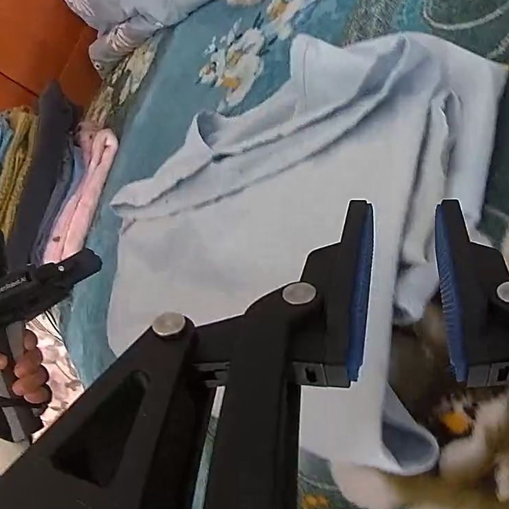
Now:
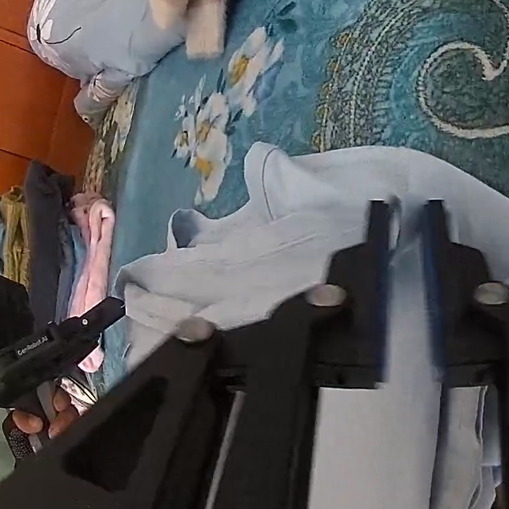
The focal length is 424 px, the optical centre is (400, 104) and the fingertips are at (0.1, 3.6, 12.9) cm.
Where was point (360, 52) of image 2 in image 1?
out of view
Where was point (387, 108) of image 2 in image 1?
[400, 19]
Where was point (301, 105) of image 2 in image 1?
[333, 25]
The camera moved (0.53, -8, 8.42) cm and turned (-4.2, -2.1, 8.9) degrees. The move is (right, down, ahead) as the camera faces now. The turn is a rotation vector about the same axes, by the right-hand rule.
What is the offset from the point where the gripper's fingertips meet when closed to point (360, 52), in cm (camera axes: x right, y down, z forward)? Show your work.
In image 1: out of view, so can't triangulate
Estimated depth ≈ 22.0 cm
Right of the camera = (x − centre x) × depth ÷ focal length = (360 − 400) × 22.0 ÷ 424 = -2.1 cm
Down from the camera = (y − centre y) × depth ÷ focal length = (52 − 104) × 22.0 ÷ 424 = -2.7 cm
Offset = (right, down, depth) − fingertips = (-2.1, -2.7, 22.0) − (0.1, 3.6, 12.9) = (-2.2, -6.3, 9.1) cm
Between the fingers? no
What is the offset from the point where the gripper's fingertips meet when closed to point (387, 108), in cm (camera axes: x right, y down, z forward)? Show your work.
In image 1: (400, 19)
Lens distortion: small
Without the rotation = (400, 19) rotated by (4.2, 2.1, -8.9) degrees = (400, -14)
Parallax in y = -14 − 108 = -122 px
Pixels from centre = -14 − 104 = -118 px
Depth = (focal length × move down − pixels from centre × move ahead) ÷ parallax = (424 × (-8) − (-118) × 8.42) ÷ (-122) = (-3392 − (-993.56)) ÷ (-122) = -2398.44 ÷ (-122) = 19.7 cm
Right of the camera = (x − centre x) × depth ÷ focal length = (387 − 400) × 19.7 ÷ 424 = -0.6 cm
Down from the camera = (y − centre y) × depth ÷ focal length = (108 − 104) × 19.7 ÷ 424 = 0.2 cm
Offset = (right, down, depth) − fingertips = (-0.6, 0.2, 19.7) − (0.1, 3.6, 12.9) = (-0.7, -3.4, 6.8) cm
Between the fingers? no
